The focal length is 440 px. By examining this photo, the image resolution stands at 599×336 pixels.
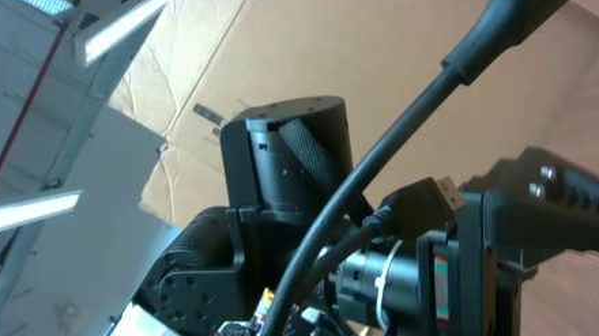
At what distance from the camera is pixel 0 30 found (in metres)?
3.39

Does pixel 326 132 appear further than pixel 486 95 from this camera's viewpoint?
No

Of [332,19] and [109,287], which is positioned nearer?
[332,19]

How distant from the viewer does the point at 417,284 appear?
208mm

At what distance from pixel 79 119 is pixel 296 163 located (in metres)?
3.91

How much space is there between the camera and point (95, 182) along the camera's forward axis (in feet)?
13.26

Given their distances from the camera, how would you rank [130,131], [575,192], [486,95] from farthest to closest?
[130,131] > [486,95] > [575,192]

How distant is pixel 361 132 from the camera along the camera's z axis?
95.6 cm

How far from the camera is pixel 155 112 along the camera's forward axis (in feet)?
3.19

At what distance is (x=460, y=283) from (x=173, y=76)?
89.7cm

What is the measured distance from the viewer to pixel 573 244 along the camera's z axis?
0.16 metres

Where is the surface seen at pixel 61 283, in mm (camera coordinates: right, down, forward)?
(-2316, 1127, 4097)

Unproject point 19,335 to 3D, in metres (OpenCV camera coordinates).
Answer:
(-2.777, 1.662, 4.110)

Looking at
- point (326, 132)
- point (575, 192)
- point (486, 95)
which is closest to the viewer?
point (575, 192)

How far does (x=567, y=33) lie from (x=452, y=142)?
0.31 m

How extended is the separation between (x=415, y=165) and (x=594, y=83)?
0.35m

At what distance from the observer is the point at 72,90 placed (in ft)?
11.90

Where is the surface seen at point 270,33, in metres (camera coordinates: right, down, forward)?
(-0.065, -0.289, 0.963)

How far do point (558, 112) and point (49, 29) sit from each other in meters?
3.82

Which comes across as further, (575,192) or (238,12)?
(238,12)

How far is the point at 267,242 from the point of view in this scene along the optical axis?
260 mm

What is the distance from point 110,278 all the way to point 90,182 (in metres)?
0.93

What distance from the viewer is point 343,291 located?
0.23 m
